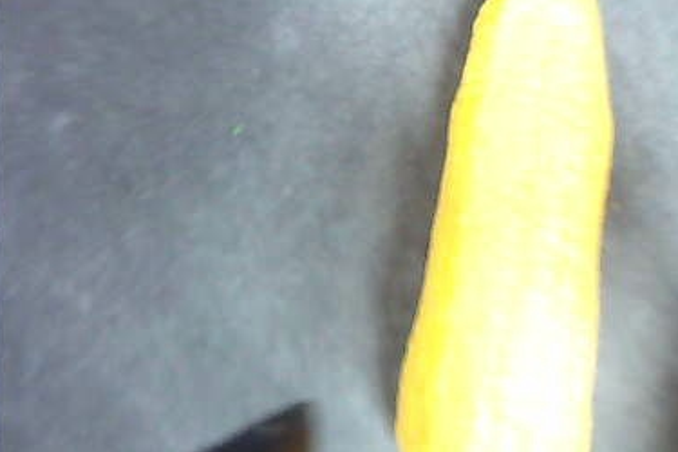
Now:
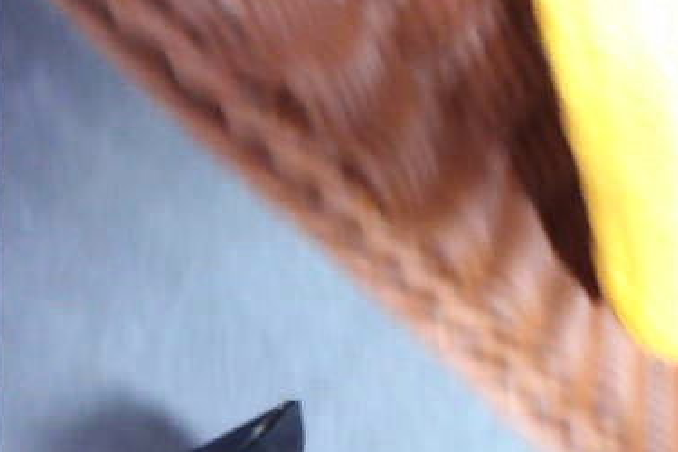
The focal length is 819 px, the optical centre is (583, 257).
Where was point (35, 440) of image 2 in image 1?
out of view
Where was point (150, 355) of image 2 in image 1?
out of view
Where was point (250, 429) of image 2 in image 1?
on the gripper
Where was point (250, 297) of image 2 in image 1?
out of view
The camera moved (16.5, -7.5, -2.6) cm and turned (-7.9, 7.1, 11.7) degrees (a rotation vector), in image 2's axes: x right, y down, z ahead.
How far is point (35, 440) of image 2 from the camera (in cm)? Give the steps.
Match in image 1: out of view, so can't triangulate
Depth by eye ≈ 24.9 cm
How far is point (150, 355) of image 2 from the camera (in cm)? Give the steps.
Match in image 1: out of view, so can't triangulate
Depth by eye ≈ 25.8 cm
